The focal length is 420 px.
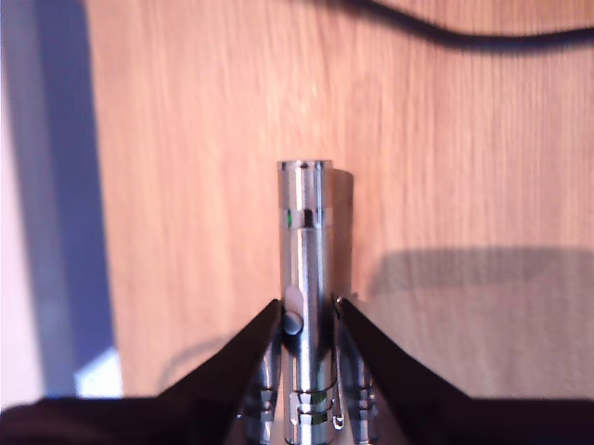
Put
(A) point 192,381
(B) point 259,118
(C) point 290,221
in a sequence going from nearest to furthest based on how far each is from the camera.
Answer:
(A) point 192,381
(C) point 290,221
(B) point 259,118

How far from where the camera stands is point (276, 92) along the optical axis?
0.457 feet

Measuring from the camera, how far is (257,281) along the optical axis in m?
0.148

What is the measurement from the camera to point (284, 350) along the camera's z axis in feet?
0.405

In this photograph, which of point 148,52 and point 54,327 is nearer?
point 148,52

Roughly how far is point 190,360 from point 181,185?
6.4cm

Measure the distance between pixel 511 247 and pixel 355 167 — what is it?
0.053 meters

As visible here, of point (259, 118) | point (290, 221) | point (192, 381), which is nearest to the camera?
point (192, 381)

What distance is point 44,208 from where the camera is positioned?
164mm

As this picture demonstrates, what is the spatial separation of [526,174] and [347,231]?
5.6 centimetres

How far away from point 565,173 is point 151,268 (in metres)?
0.140

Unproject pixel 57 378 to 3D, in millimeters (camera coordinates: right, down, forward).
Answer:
(-99, 63, 171)

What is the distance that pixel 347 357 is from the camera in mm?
110

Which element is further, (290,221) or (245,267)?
(245,267)

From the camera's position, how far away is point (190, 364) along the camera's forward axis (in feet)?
0.514

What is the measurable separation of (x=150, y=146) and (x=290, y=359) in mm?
89

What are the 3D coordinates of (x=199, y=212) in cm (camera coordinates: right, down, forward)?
(-3.7, -0.3, 15.0)

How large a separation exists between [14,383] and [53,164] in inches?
3.70

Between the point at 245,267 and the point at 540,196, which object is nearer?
the point at 540,196

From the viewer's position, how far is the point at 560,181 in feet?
0.408

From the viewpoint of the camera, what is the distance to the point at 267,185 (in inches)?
5.65

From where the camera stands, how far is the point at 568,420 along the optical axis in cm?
5.3

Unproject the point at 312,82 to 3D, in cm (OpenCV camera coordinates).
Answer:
(0.3, -4.6, 13.7)
